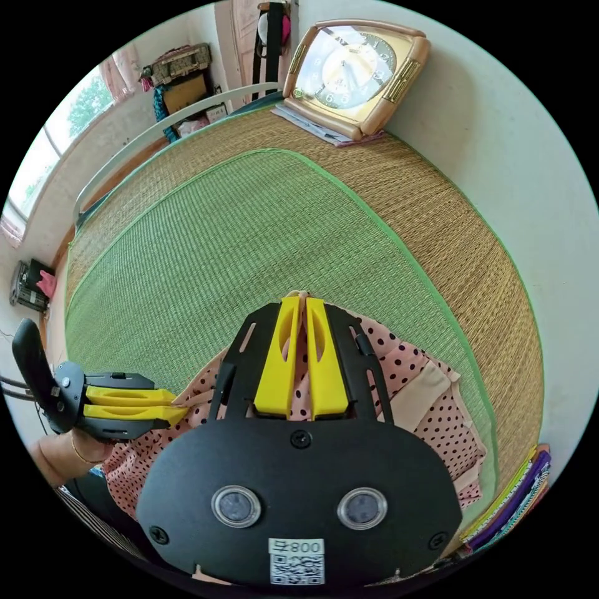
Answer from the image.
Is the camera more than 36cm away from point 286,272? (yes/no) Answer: no
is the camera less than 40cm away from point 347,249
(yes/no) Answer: yes
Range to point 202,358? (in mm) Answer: Depth: 191mm.
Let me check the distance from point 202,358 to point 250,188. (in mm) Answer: About 275mm.
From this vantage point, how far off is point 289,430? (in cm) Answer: About 4.6cm from the camera.
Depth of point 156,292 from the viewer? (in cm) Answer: Looks like 21.2cm.
